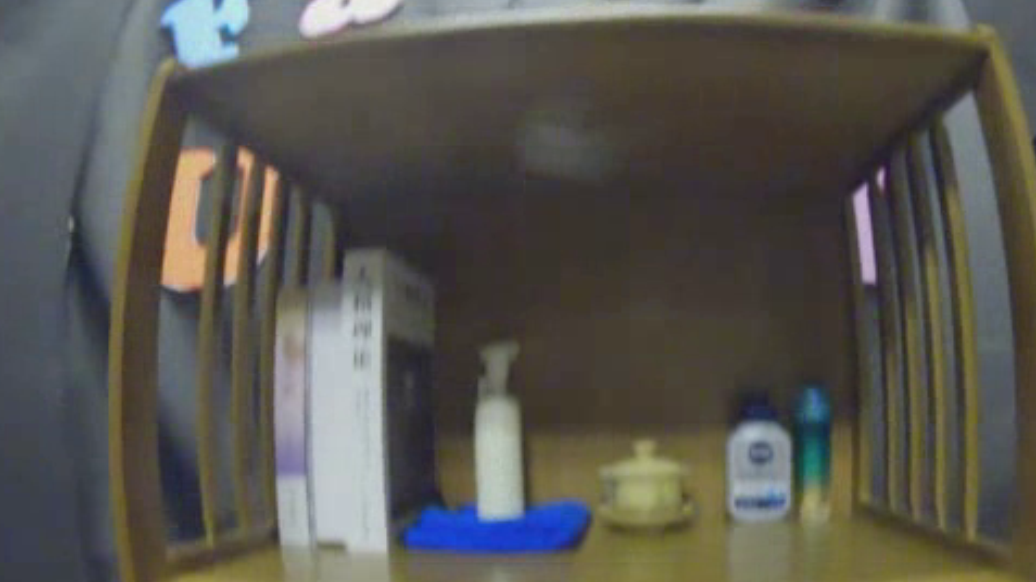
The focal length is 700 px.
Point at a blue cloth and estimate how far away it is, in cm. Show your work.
Position in the image: (552, 526)
Edge pixels: (404, 533), (588, 524)
Apparent span = √((588 - 404)² + (533 - 524)²) = 184 px
Physical span ≈ 15.0 cm
Depth = focal length × physical span / apparent span = 700 × 15.0 / 184 = 57.1 cm
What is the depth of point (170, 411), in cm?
95.5
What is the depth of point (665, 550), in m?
0.535
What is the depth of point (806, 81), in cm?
43.2
